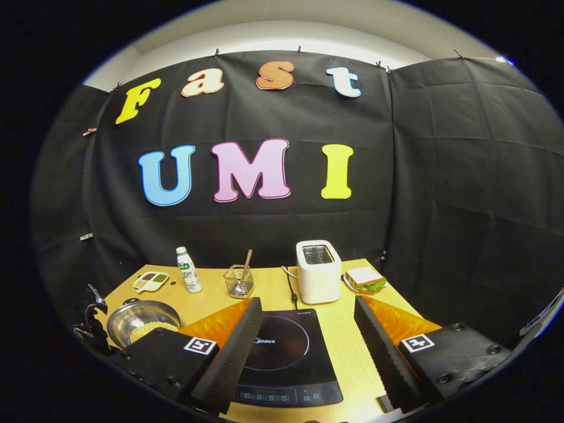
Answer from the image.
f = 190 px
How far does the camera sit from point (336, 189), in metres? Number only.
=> 0.935
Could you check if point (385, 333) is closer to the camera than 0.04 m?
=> No
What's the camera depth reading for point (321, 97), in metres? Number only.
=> 0.824
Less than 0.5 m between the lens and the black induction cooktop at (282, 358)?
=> Yes
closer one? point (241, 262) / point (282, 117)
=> point (282, 117)
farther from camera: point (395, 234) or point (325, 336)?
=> point (395, 234)
